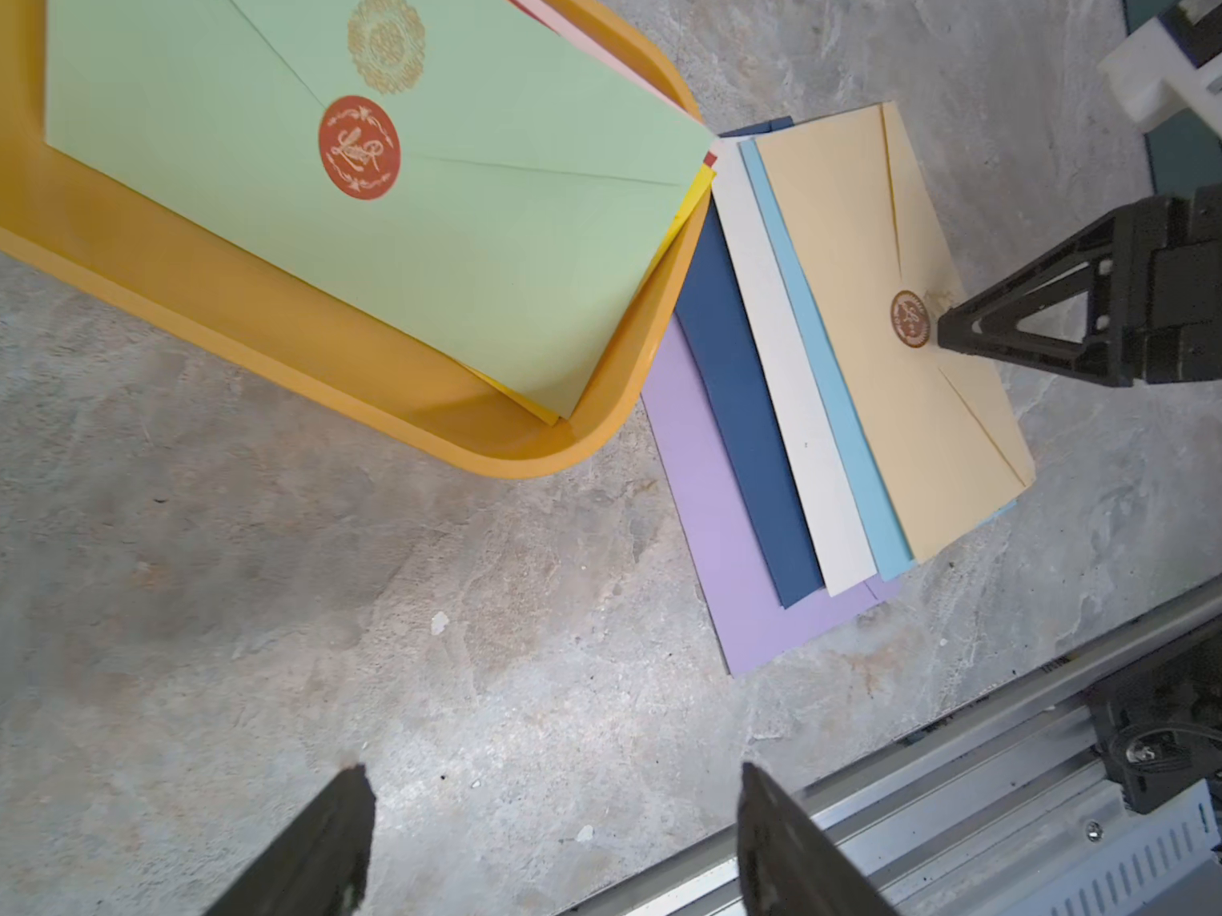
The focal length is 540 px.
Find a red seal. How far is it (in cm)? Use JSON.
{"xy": [359, 146], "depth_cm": 19.2}
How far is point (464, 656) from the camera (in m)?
0.230
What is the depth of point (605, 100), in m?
0.185
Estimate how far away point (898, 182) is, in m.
0.300
